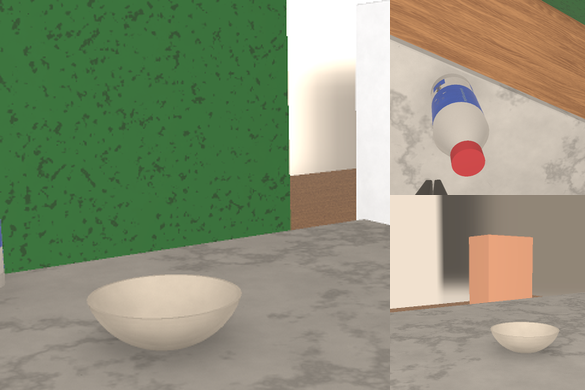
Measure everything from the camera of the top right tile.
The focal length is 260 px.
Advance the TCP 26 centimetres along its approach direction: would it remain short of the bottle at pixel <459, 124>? No
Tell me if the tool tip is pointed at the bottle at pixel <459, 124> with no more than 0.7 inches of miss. No
